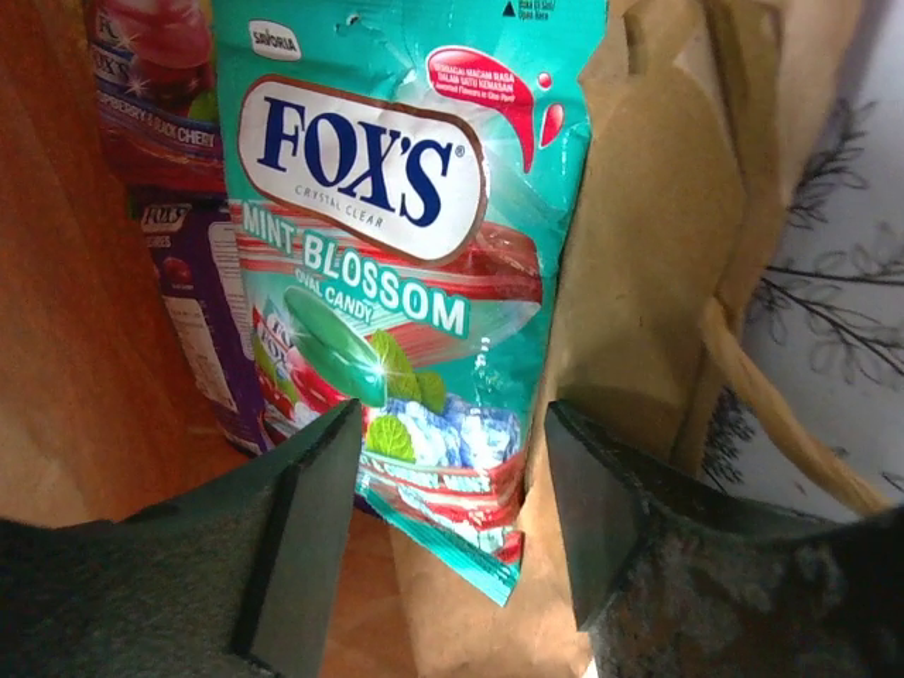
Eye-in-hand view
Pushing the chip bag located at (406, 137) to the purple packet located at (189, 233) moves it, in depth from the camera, farther
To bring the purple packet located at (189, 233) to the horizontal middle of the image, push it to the right.
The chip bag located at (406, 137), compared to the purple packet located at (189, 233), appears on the right side in the image.
